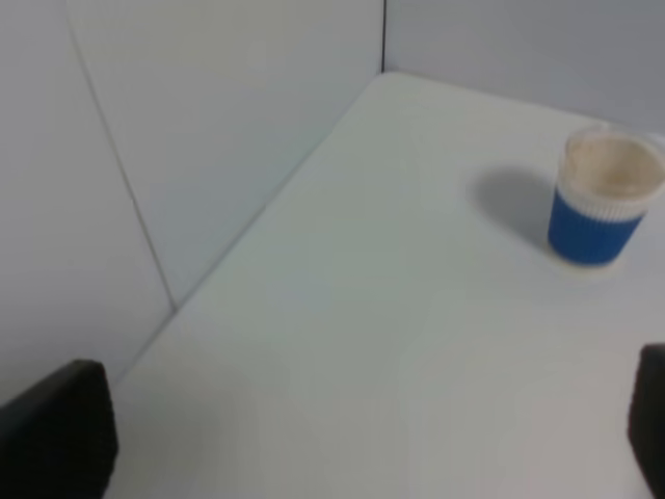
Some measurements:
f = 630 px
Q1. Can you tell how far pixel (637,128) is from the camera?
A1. 652 mm.

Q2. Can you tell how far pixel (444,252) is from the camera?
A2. 534 mm.

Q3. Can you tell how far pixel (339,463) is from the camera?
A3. 401 mm.

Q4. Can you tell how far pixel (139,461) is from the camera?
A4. 404 mm.

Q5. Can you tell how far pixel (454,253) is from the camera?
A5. 533 mm.

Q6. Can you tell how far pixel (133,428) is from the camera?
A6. 421 mm.

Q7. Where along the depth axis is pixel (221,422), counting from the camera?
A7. 424 mm.

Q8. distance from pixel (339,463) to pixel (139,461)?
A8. 126 mm.

